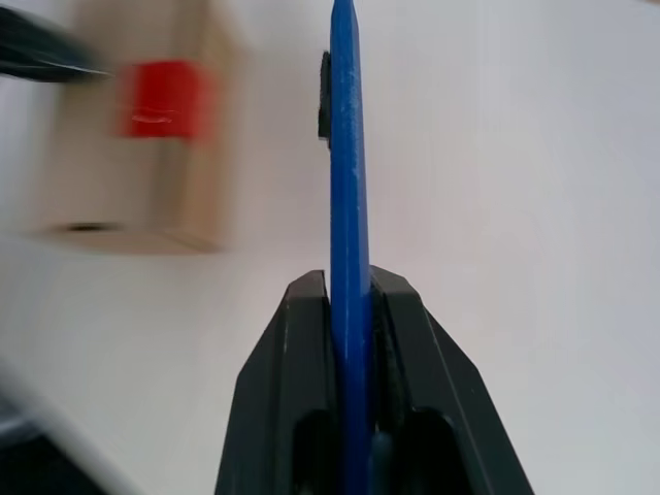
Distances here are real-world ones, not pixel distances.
### Find the distance between point (263, 363) and point (344, 475). No need to be exact.
2 centimeters

### Which is nearest the camera out of point (30, 47) and point (353, 394)?
point (353, 394)

### How far off is point (365, 456) from whoever took this picture? No need to be exact.
6 centimeters

### Kindly provide the distance between point (365, 456) and point (353, 394). No need to be exact.
1 centimeter

### distance from point (174, 44) to point (30, 47)? No need to be exact.
7 centimeters

### For point (263, 363) and point (174, 44), which is farther from the camera?
point (174, 44)

### Can you tell me which is farther away, point (191, 28) or point (344, 475)?
point (191, 28)

